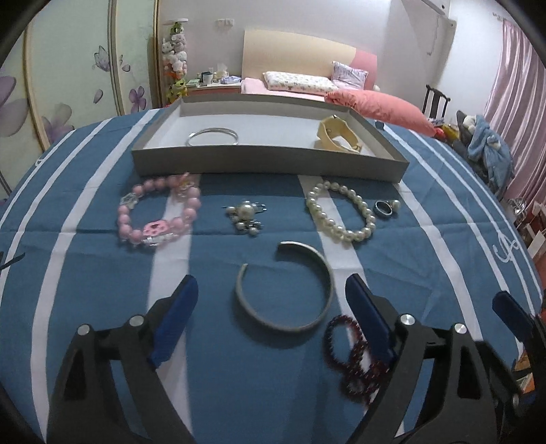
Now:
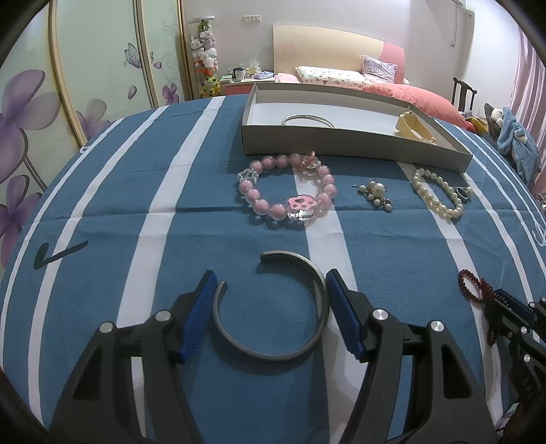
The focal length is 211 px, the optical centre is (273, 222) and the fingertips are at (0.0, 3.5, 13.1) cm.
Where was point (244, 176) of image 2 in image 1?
[124, 201]
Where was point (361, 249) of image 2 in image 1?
[200, 278]
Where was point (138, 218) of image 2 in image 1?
[54, 236]
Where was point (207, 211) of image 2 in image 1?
[94, 233]
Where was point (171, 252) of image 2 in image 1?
[66, 267]
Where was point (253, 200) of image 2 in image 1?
[120, 225]
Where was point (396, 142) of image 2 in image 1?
[301, 154]
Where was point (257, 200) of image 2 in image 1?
[124, 225]
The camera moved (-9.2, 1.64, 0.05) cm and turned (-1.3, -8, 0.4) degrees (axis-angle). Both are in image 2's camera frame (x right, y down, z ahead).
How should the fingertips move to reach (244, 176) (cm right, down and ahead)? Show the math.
Same point in image 1: (124, 201)
Lens distortion: too large to triangulate
Estimated depth ≈ 18.1 cm
Right of the camera = (x - centre x) × depth / focal length = (244 - 273) × 18.1 / 211 = -2.5 cm
Down from the camera = (y - centre y) × depth / focal length = (176 - 222) × 18.1 / 211 = -3.9 cm
From the fingertips = (right, down, depth) - fingertips = (-2.5, -3.9, 18.1) - (0.0, 3.5, 13.1) = (-2.5, -7.4, 5.0) cm
Between the fingers? no
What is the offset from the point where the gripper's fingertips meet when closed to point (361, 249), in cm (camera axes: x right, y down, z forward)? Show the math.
Same point in image 1: (200, 278)
Lens distortion: too large to triangulate
Estimated depth ≈ 13.9 cm
Right of the camera ≈ 6.3 cm
Down from the camera ≈ 1.9 cm
From the fingertips = (right, down, depth) - fingertips = (6.3, 1.9, 13.9) - (0.0, 3.5, 13.1) = (6.3, -1.6, 0.8) cm
Between the fingers? no
